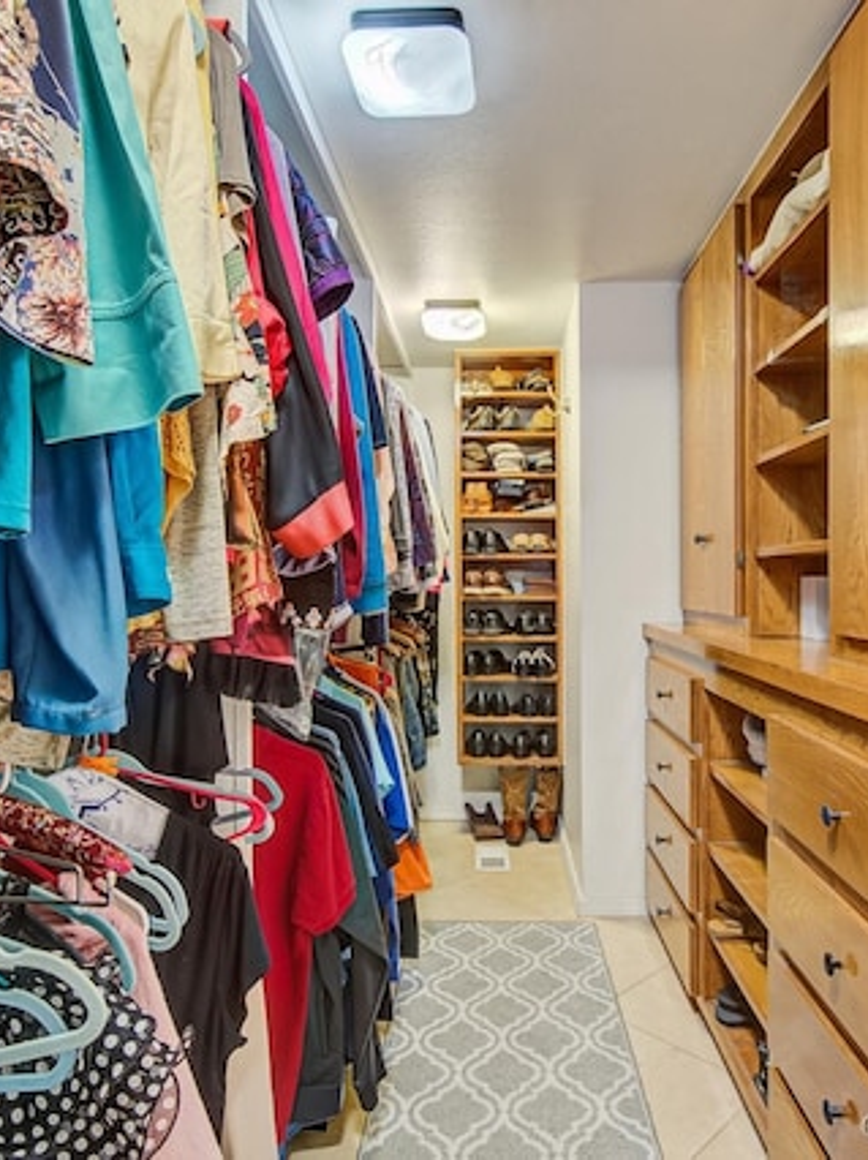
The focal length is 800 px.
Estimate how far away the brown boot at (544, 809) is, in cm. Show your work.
Endpoints: (548, 767), (543, 842)
Actual size ≈ 33.4 cm
Size in pixels = √((548 − 543)² + (842 − 767)²) = 75 px
Depth = focal length × actual size ÷ size in pixels = 800 × 33.4 ÷ 75 = 356.3 cm
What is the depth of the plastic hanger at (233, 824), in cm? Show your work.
Endpoints: (78, 767), (281, 794)
Actual size ≈ 29.5 cm
Size in pixels = √((281 − 78)² + (794 − 767)²) = 205 px
Depth = focal length × actual size ÷ size in pixels = 800 × 29.5 ÷ 205 = 115.1 cm
